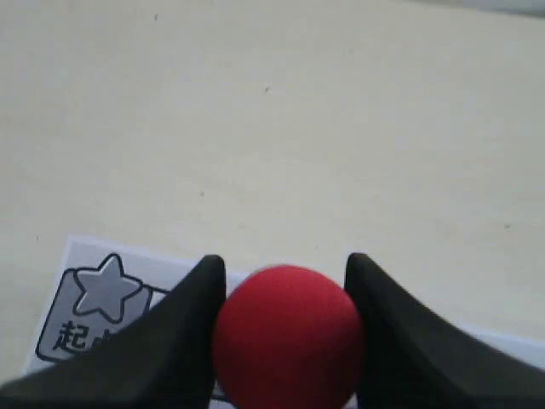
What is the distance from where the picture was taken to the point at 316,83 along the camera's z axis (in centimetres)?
29.5

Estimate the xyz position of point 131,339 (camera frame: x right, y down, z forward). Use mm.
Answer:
(-24, 26, 72)

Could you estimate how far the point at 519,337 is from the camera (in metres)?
0.24

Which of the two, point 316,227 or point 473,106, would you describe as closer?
point 316,227

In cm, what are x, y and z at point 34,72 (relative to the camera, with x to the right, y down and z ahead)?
(-16.4, -7.9, 29.3)

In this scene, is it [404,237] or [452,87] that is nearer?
[404,237]

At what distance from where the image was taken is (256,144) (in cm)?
27.9

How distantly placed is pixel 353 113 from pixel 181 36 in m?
0.14

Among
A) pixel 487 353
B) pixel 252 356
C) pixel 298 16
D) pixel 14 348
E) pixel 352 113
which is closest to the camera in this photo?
pixel 487 353

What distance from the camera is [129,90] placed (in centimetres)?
29.0

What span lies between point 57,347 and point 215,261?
17.9cm

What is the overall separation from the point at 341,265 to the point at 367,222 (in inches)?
1.27

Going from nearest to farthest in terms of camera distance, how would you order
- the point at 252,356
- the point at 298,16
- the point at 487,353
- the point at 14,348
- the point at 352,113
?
1. the point at 487,353
2. the point at 252,356
3. the point at 14,348
4. the point at 352,113
5. the point at 298,16

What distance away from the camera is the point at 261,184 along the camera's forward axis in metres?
0.27

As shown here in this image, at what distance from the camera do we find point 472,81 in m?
0.30

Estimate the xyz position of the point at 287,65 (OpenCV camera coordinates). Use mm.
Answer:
(11, -87, 299)

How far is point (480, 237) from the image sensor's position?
26.2 centimetres

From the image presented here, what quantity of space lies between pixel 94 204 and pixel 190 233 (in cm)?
6.3

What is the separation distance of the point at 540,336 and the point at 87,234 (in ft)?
0.90

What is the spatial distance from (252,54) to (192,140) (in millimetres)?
79

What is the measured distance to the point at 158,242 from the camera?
0.841 ft

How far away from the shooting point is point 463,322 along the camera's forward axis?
9.65 inches

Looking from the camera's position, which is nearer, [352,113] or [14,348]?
[14,348]
